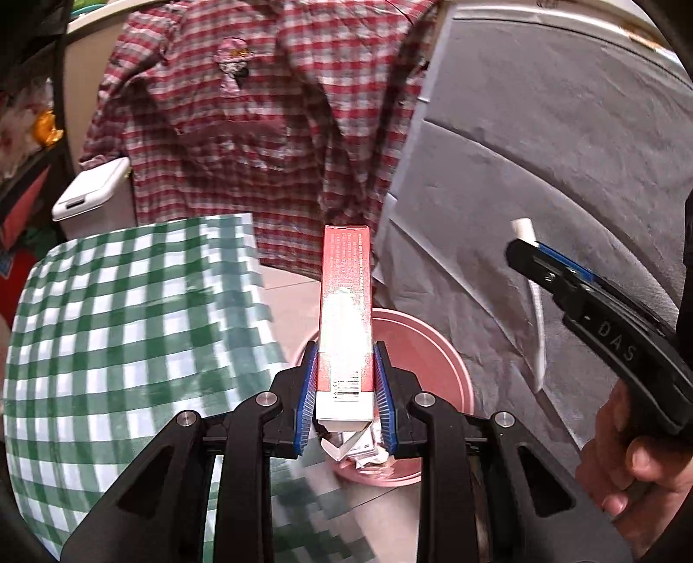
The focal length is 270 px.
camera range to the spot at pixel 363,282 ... 5.3 in
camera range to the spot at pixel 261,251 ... 29.8 in
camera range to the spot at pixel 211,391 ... 9.0 in
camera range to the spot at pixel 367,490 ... 16.4 in
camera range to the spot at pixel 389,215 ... 18.9 in
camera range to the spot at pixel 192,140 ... 20.2 in
